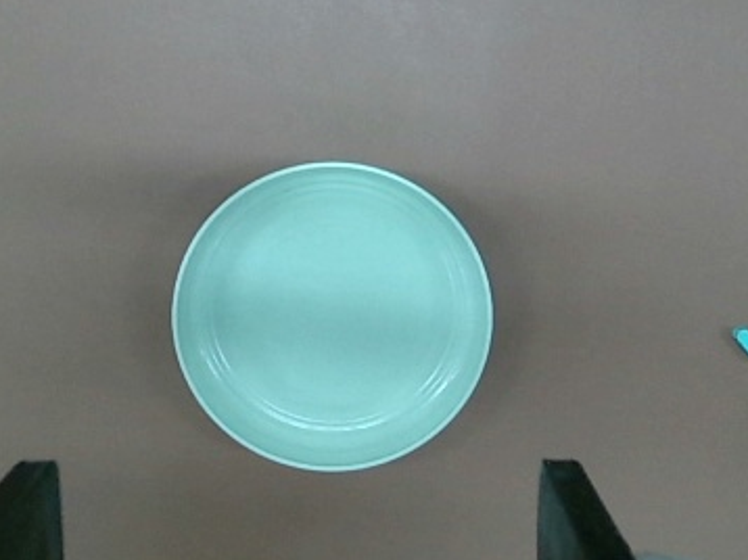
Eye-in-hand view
tool tip to the green plate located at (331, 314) along axis: 35.5 cm
